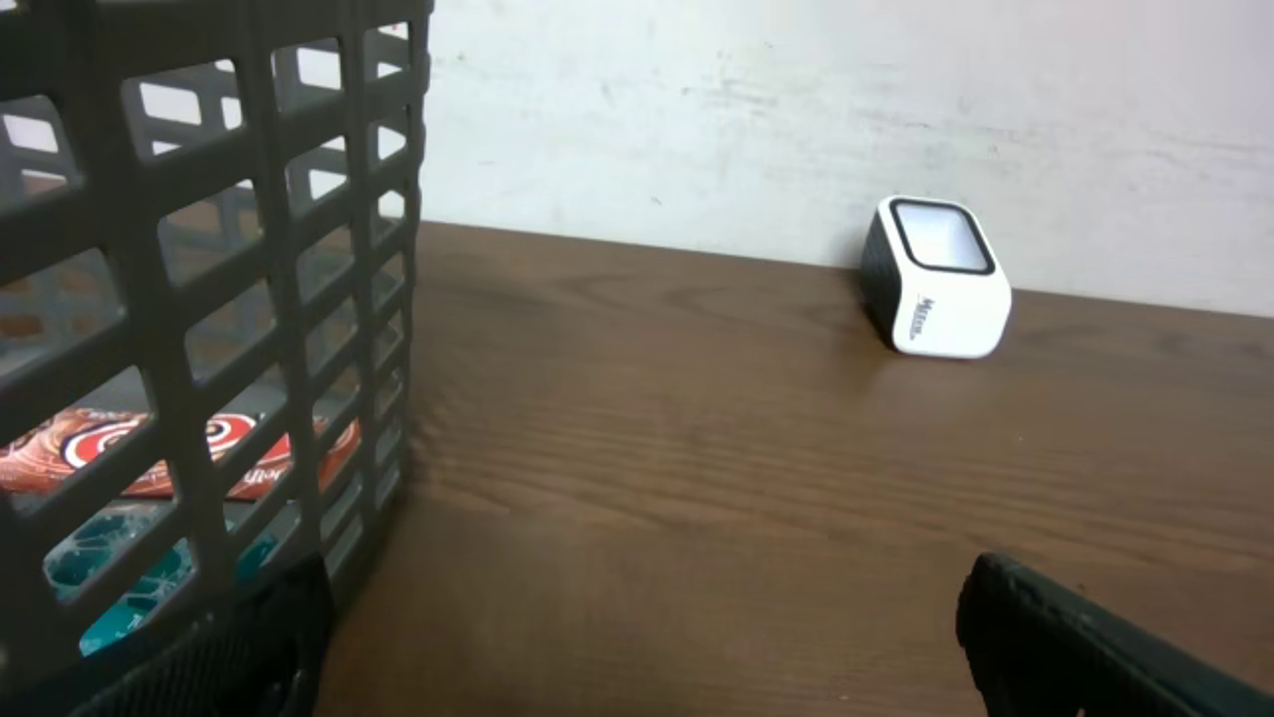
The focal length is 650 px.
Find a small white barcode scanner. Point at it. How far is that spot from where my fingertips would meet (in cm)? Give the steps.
Where the fingertips would meet: pixel (636, 588), depth: about 9.5 cm
Small white barcode scanner: pixel (936, 285), depth: about 47.1 cm
Forward = object depth - fingertip depth = 47.1 - 9.5 = 37.6 cm
Right of the fingertips: about 21.6 cm
Down from the fingertips: about -8.7 cm
Straight-line distance = sqrt(forward^2 + right^2 + down^2) = sqrt(37.6^2 + 21.6^2 + (-8.7)^2) = 44.2 cm
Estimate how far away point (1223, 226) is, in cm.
59.9
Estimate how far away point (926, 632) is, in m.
0.29
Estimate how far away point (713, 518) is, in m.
0.33
